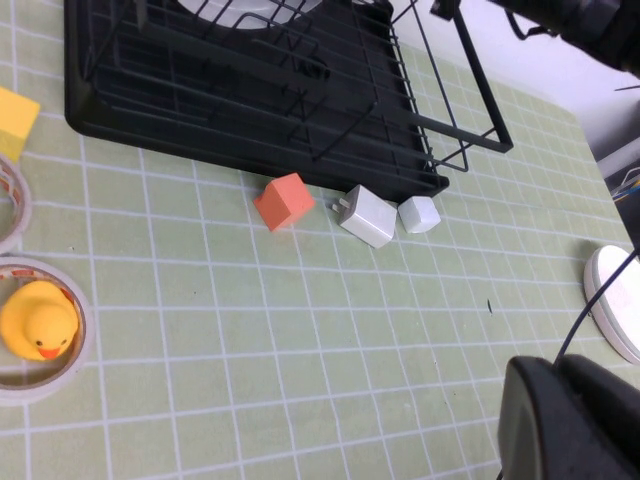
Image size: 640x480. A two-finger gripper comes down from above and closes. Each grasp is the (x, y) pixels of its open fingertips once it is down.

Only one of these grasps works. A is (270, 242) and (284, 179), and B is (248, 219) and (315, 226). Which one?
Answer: B

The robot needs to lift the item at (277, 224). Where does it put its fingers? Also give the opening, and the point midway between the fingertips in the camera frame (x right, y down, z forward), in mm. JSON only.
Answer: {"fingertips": [[240, 203], [311, 215]], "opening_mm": 81, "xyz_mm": [-37, -36, 569]}

